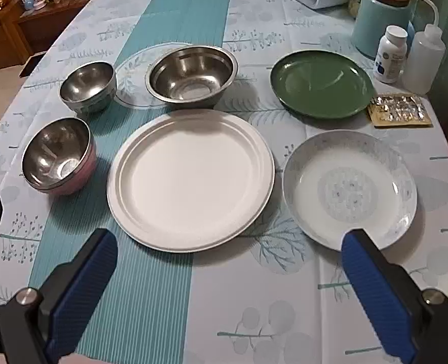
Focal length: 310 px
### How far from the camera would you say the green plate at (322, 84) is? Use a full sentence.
From the look of it, the green plate at (322, 84) is 496 mm from the camera.

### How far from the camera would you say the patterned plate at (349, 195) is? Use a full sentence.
From the look of it, the patterned plate at (349, 195) is 384 mm from the camera.

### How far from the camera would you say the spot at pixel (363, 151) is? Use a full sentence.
From the look of it, the spot at pixel (363, 151) is 407 mm from the camera.

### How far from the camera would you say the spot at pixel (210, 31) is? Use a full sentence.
From the look of it, the spot at pixel (210, 31) is 628 mm from the camera.

